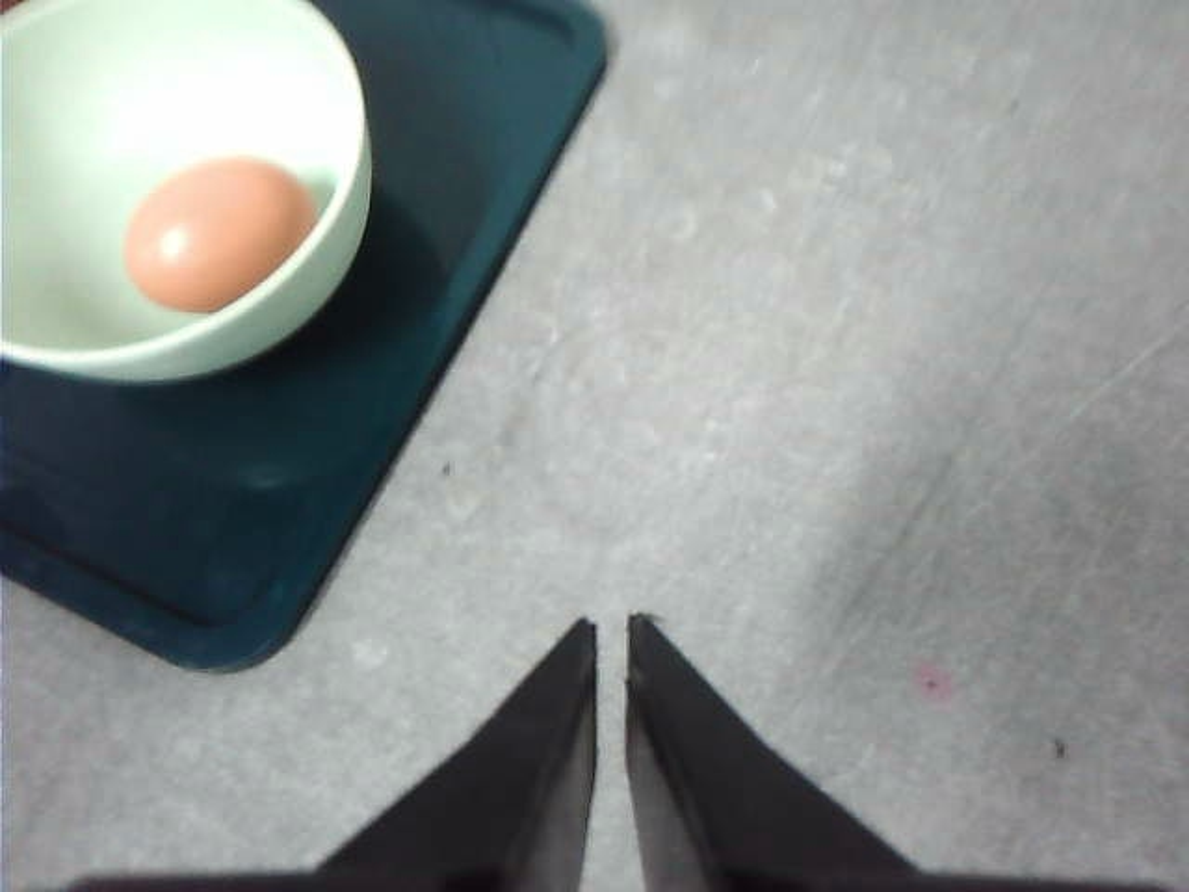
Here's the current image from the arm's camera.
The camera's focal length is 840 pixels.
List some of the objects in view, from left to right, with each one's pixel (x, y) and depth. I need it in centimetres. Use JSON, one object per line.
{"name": "light green bowl", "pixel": [104, 99], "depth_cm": 27.2}
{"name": "dark blue tray", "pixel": [197, 523], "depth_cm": 26.2}
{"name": "brown egg", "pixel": [212, 231], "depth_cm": 25.0}

